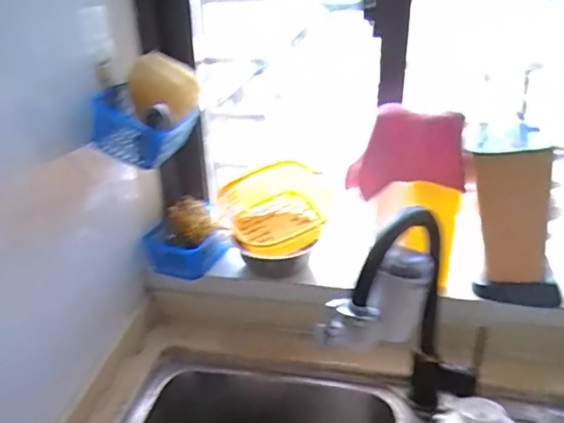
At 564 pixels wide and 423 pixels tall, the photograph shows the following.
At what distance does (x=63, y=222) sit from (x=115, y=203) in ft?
0.35

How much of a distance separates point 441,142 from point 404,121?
67 millimetres

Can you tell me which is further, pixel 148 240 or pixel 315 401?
pixel 315 401

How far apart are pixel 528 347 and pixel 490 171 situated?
0.33 metres

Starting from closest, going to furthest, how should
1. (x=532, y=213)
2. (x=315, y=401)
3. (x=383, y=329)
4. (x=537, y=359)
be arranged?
(x=383, y=329)
(x=532, y=213)
(x=537, y=359)
(x=315, y=401)

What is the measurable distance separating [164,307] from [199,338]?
84mm

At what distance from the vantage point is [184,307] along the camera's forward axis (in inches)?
36.86

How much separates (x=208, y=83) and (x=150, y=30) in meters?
0.33

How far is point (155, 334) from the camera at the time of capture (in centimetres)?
92.6

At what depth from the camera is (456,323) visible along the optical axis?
843mm

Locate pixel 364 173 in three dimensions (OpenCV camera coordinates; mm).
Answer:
(130, -60, 827)

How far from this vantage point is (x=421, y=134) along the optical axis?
0.78 metres

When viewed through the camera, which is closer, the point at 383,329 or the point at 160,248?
the point at 383,329

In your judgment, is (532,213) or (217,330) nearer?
(532,213)

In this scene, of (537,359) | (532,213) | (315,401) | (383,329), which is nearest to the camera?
(383,329)

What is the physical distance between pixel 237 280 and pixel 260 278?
0.134 feet

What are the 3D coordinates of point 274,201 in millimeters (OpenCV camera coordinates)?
(-15, -20, 999)

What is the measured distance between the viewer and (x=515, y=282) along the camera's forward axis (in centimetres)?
83.9

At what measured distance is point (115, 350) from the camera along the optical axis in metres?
0.88

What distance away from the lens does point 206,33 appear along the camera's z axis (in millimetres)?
1161

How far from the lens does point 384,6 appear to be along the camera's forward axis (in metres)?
0.82

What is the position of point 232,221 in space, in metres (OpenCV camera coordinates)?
(-0.091, 0.019, 0.965)

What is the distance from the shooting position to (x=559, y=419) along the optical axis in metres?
0.69
